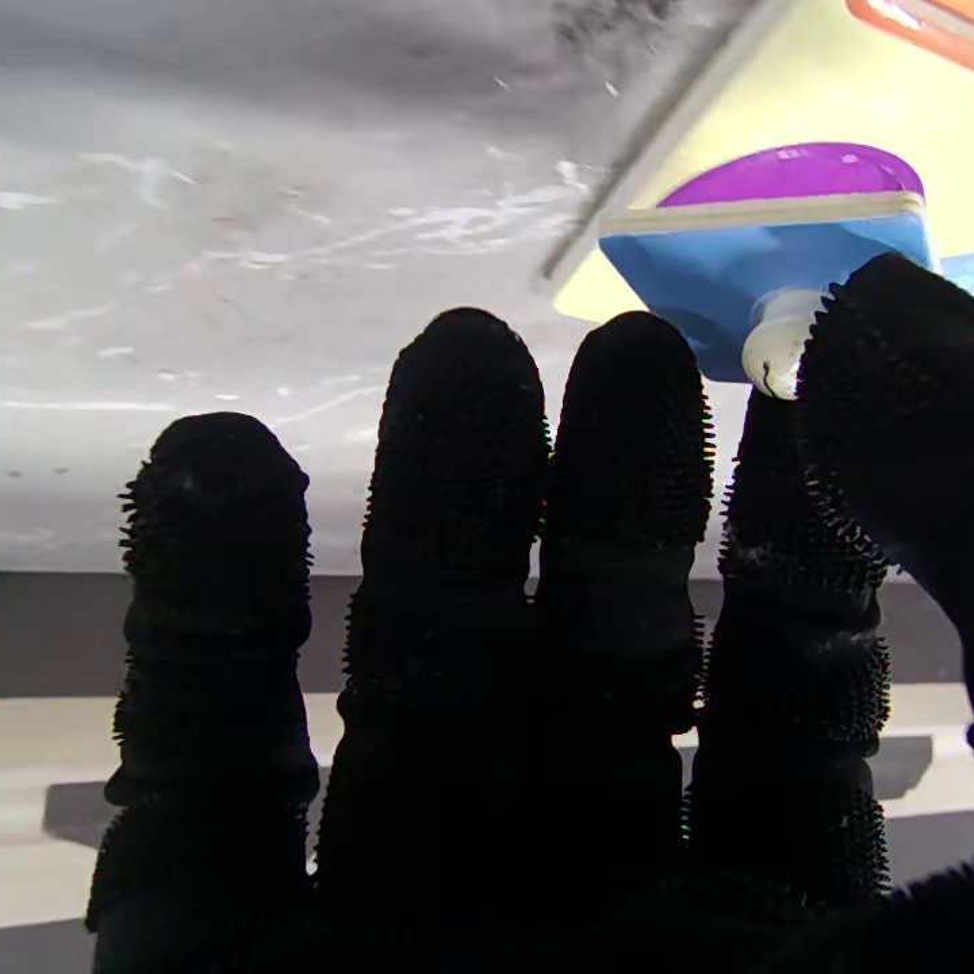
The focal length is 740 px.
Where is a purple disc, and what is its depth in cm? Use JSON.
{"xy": [819, 167], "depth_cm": 11.2}
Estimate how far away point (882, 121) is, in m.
0.103
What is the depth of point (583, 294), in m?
0.142
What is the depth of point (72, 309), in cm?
14.2
